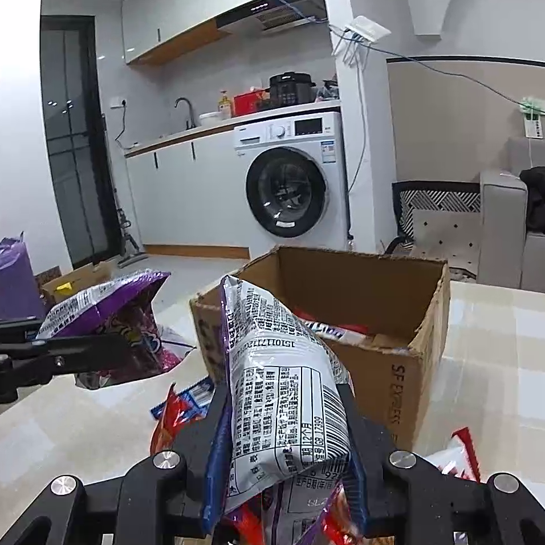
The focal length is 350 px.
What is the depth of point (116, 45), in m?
2.166
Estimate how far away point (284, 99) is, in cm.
197.0
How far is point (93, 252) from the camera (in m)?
2.618
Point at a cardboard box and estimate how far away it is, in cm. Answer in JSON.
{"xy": [90, 275], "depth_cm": 151.8}
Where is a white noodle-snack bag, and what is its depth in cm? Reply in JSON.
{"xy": [289, 430], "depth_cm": 8.8}
